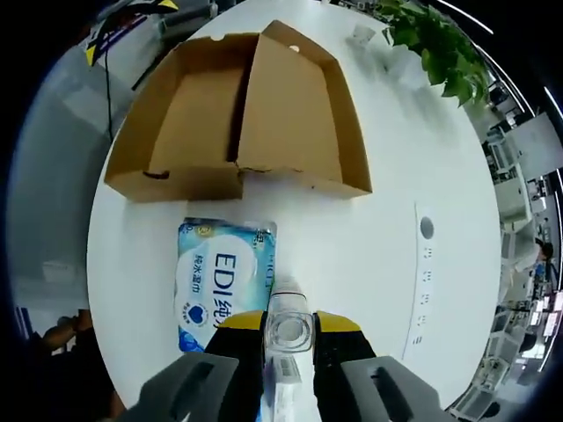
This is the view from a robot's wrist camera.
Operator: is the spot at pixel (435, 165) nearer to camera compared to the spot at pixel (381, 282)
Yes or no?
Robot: No
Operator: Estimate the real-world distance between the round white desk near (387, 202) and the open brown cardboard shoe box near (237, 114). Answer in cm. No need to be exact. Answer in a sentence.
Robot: The distance from the round white desk near (387, 202) to the open brown cardboard shoe box near (237, 114) is 27 cm.
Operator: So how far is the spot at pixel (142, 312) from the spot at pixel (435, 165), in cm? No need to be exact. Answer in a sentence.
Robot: The estimated distance from the spot at pixel (435, 165) to the spot at pixel (142, 312) is 61 cm.
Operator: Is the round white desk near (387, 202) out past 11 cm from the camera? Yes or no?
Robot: Yes
